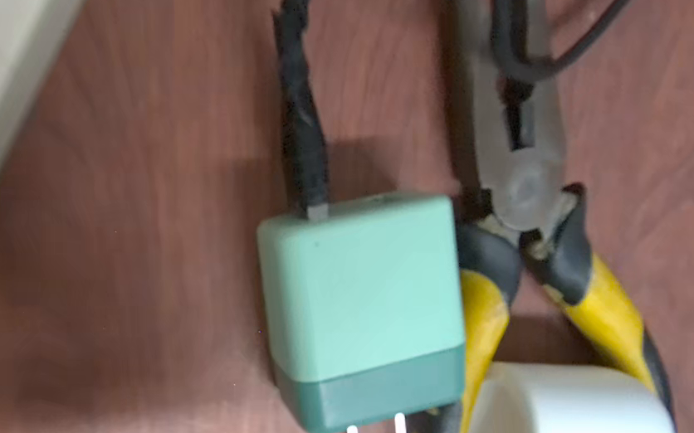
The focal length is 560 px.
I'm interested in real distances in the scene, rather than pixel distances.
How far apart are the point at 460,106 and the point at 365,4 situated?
3.2cm

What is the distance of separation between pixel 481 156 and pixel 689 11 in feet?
0.220

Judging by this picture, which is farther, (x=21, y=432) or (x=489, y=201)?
(x=489, y=201)

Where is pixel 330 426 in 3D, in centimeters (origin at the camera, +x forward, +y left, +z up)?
(12.2, 0.4, -4.4)

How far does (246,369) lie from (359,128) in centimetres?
6.3

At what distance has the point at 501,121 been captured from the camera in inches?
5.83

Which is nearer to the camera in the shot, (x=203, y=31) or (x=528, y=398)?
(x=203, y=31)

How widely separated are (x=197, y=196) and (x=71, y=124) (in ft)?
0.106

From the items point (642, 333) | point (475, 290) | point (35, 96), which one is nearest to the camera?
point (35, 96)

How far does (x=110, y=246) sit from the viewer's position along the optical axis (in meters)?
0.125

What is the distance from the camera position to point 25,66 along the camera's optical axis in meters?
0.097

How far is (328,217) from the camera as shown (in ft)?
0.398

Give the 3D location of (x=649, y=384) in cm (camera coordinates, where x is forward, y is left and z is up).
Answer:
(16.8, -7.8, -4.4)

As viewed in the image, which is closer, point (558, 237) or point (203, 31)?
point (203, 31)

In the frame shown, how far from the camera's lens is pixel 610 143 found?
170 millimetres

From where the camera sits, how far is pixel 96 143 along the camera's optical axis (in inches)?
4.78

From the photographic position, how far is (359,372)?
0.405 ft

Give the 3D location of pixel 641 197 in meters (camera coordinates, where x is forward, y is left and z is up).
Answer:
(0.176, -0.076, 0.003)

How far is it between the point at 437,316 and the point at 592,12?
0.083 m

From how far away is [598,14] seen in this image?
16.4cm

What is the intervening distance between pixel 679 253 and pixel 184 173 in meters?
0.141

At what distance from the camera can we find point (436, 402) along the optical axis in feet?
0.432

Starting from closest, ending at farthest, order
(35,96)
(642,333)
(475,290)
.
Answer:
(35,96), (475,290), (642,333)
